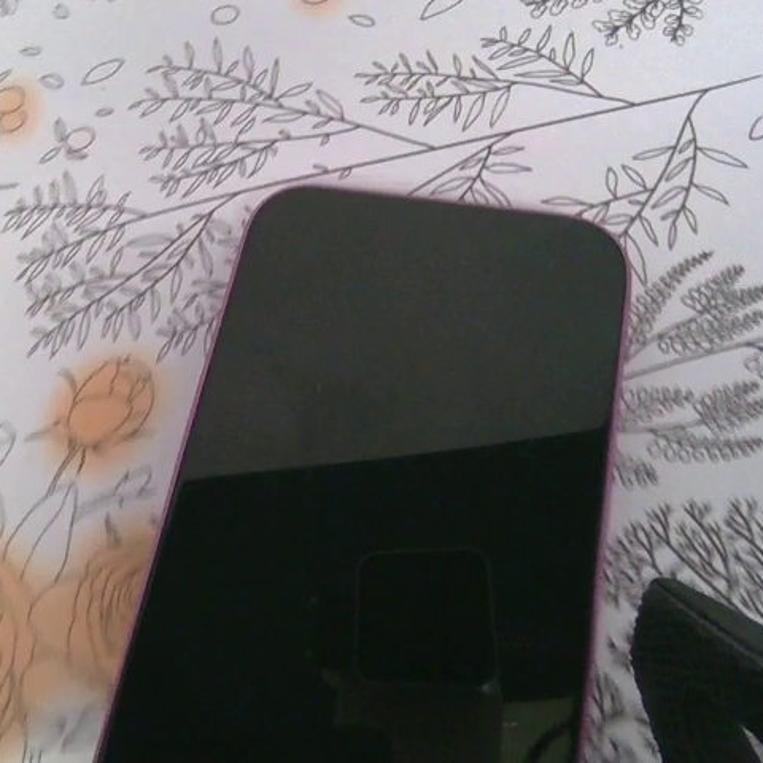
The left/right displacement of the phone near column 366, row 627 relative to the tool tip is 0.4 inches to the right.
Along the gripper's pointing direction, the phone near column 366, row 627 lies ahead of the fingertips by 0.4 inches.
